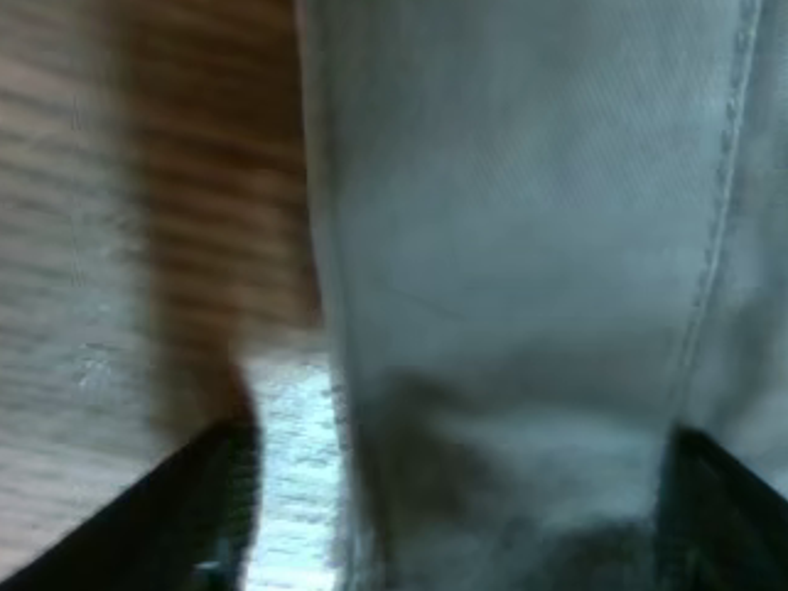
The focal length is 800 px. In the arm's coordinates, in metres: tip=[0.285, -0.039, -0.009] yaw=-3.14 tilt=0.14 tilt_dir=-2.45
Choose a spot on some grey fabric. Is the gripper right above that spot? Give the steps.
Grey fabric: pixel (776, 8)
Where the gripper would land: (454, 439)
Error right in the picture ≈ 0.033 m
Error up in the picture ≈ 0.053 m
Picture right, in the arm's axes = (cos(yaw), sin(yaw)) = (cos(-3.14), sin(-3.14)) = (-1.000, -0.002)
Picture up, in the arm's axes = (-sin(yaw), cos(yaw)) = (0.002, -1.000)
Move = error right × picture right + error up × picture up = 0.033 × (-1.000, -0.002) + 0.053 × (0.002, -1.000) = (-0.033, -0.053) m
Goal = tip + move = (0.285, -0.039) + (-0.033, -0.053) = (0.252, -0.092) m
Length of the move = √((-0.033)² + (-0.053)²) = 0.062 m
Lined up (within 0.02 m)? 0.062 ≥ 0.02, so no
